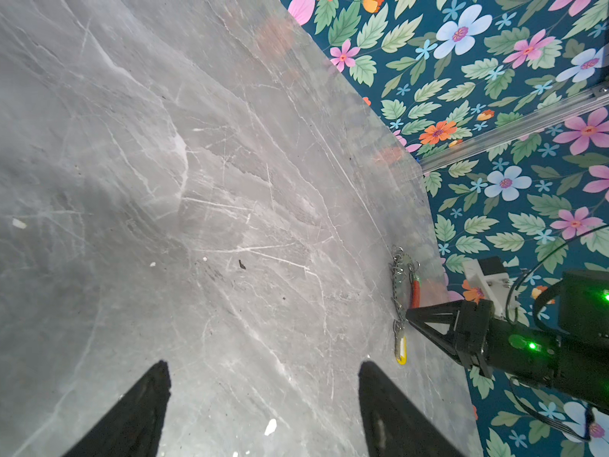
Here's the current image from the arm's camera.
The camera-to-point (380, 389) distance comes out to 82 millimetres.
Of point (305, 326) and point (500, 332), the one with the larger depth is point (500, 332).
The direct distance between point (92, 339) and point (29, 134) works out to 112 millimetres.
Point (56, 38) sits 142 millimetres from the camera.
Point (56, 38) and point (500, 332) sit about 494 millimetres from each other.
